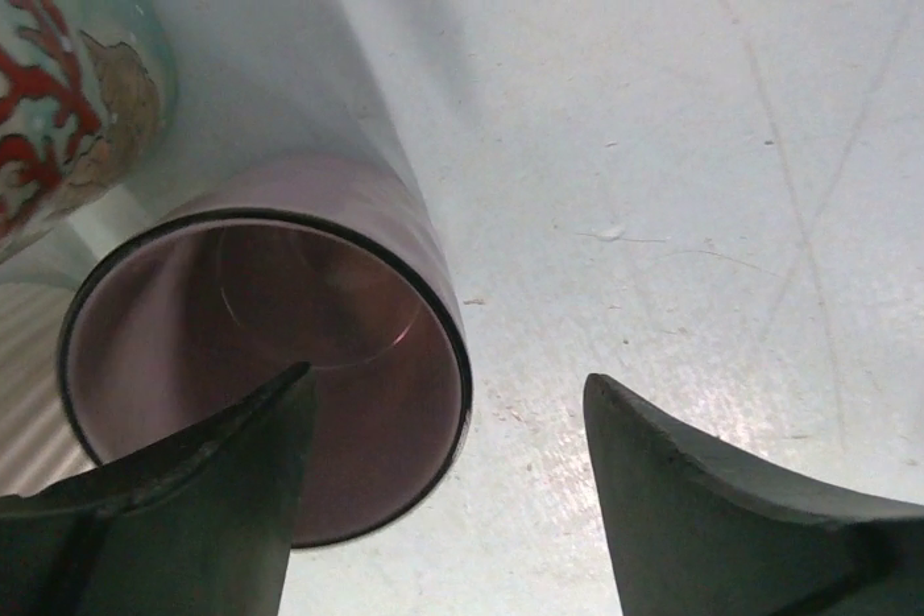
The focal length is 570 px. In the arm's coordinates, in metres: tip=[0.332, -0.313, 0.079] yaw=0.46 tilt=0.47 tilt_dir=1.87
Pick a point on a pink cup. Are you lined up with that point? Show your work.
Pink cup: at (289, 304)
Spot straight below the gripper: (449, 386)
Offset right in the image ≈ -0.053 m
Offset up in the image ≈ -0.002 m
Image right, in the arm's axes = (cos(yaw), sin(yaw)) = (cos(0.46), sin(0.46)) = (0.896, 0.444)
Image up, in the arm's axes = (-sin(yaw), cos(yaw)) = (-0.444, 0.896)
Move = offset right * image right + offset up * image up = -0.053 * (0.896, 0.444) + (-0.002) * (-0.444, 0.896) = (-0.047, -0.025) m
New position = tip + move = (0.332, -0.313) + (-0.047, -0.025) = (0.285, -0.338) m
Distance to move = sqrt((-0.047)^2 + (-0.025)^2) = 0.053 m
Lined up (within 0.02 m)? 0.053 >= 0.02, so no
